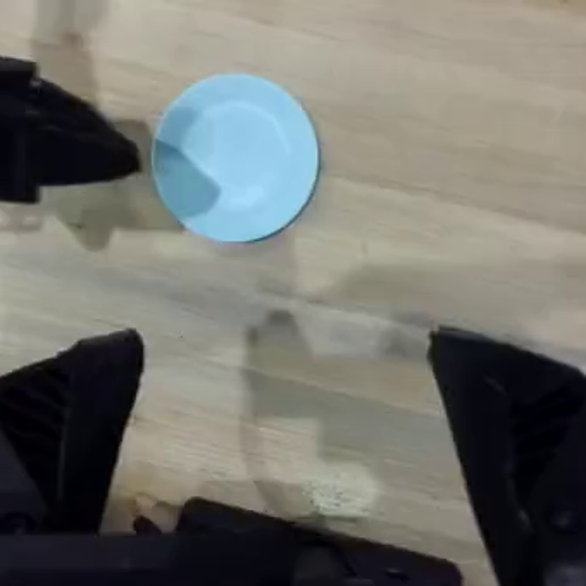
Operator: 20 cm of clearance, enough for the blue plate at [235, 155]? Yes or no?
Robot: Yes
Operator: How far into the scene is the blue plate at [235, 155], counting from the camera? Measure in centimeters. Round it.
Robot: About 43 cm
